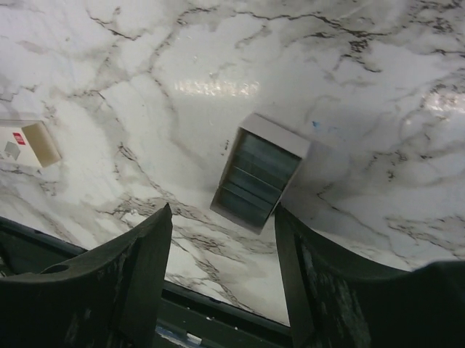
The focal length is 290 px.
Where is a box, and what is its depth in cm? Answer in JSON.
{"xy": [26, 144], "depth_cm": 18.8}
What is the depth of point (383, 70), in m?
0.10
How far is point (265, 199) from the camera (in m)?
0.13
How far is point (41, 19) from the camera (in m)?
0.15
